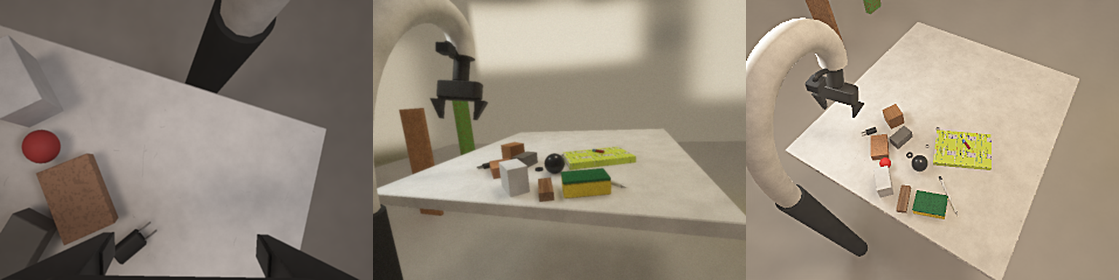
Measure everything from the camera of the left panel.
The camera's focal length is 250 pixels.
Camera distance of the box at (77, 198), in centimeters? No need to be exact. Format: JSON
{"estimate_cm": 28}
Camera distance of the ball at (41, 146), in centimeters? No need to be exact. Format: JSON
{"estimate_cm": 27}
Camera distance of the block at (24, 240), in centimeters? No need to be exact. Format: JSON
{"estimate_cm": 27}
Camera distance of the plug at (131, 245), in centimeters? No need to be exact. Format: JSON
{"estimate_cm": 30}
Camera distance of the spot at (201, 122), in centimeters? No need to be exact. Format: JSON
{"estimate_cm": 34}
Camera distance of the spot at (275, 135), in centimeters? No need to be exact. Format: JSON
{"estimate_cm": 35}
